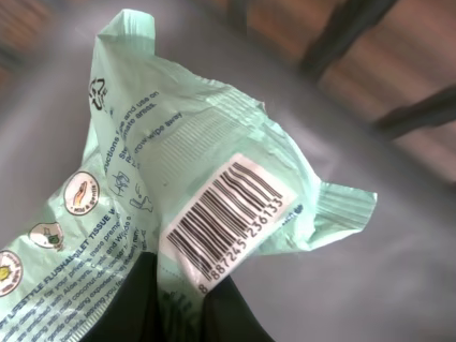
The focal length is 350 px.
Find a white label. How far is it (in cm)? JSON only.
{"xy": [222, 224], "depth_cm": 7.2}
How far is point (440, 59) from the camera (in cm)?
8.3
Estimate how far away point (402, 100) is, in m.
0.106
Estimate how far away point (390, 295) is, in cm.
13.6
